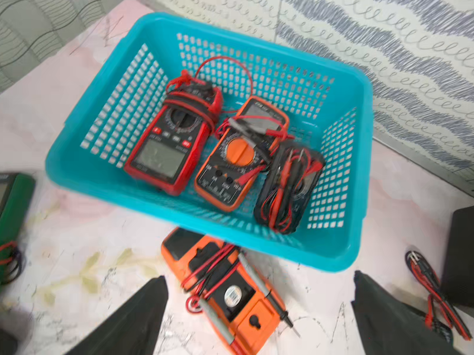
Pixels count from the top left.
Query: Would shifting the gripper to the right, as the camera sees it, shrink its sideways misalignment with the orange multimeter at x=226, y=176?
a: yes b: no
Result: b
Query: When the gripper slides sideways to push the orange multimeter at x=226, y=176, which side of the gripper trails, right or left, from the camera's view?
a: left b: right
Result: b
